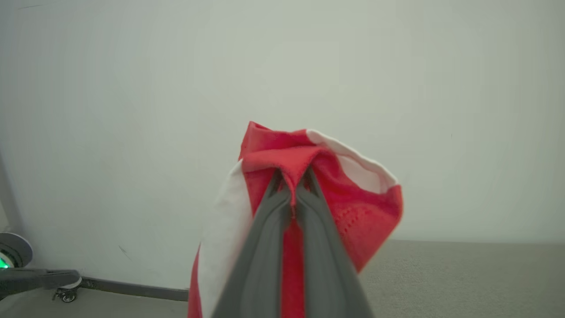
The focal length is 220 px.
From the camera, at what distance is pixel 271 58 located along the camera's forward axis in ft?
1.482

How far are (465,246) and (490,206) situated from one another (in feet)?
0.454

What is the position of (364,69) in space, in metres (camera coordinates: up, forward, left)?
(0.180, 0.445, -0.169)

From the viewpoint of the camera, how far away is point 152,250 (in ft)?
2.069

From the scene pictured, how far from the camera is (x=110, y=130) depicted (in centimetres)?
52.3

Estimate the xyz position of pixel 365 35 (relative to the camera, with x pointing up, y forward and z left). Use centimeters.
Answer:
(23.9, 42.4, -16.3)

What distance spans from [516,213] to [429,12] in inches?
21.19

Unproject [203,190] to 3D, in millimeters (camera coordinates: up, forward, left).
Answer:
(-86, 562, 205)

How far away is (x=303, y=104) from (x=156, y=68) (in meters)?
0.335

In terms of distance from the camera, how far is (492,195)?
51.0 cm

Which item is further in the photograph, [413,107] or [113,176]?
[113,176]

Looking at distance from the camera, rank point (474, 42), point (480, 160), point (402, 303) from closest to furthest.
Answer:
point (402, 303)
point (474, 42)
point (480, 160)

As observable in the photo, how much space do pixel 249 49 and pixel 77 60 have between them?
40.0 centimetres

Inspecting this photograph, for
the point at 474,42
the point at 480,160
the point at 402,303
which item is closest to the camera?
the point at 402,303

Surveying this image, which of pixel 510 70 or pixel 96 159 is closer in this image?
pixel 510 70

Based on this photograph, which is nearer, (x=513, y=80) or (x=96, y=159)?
(x=513, y=80)

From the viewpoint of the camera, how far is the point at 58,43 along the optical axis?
1.513 feet

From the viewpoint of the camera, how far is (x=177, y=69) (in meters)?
0.471

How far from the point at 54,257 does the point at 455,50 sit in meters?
1.218

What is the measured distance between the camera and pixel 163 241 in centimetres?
62.0

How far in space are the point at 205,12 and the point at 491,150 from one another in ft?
2.255

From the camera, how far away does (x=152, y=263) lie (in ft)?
2.121

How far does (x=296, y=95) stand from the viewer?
1.548ft
